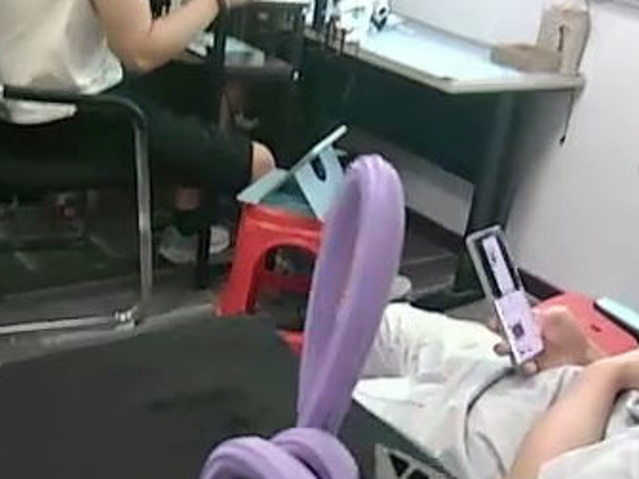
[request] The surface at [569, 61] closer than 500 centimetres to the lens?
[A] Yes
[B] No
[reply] A
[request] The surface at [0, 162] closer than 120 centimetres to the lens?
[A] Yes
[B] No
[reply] B
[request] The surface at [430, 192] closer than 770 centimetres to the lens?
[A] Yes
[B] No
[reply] A
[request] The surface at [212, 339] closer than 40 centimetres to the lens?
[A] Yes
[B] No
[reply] B
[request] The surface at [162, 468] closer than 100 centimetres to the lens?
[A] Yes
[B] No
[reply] A
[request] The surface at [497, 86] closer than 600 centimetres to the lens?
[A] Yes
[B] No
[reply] A
